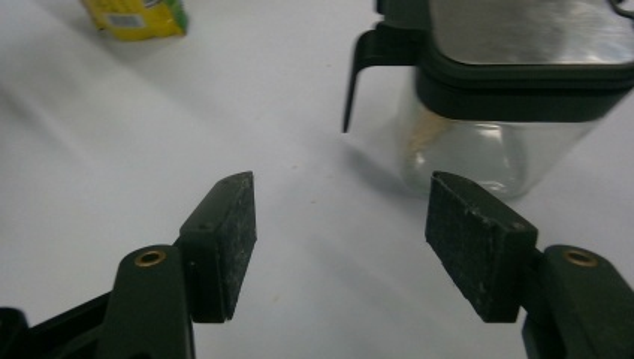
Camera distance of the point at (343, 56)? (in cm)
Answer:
It's roughly 24.6 centimetres from the lens.
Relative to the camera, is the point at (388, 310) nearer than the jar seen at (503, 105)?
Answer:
No
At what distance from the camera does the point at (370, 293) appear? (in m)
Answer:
0.157 metres from the camera.
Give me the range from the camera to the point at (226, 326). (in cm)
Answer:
Somewhere near 15.7 centimetres.
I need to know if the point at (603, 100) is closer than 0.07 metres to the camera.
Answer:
No
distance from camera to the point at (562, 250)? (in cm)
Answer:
The depth is 6.6 centimetres.
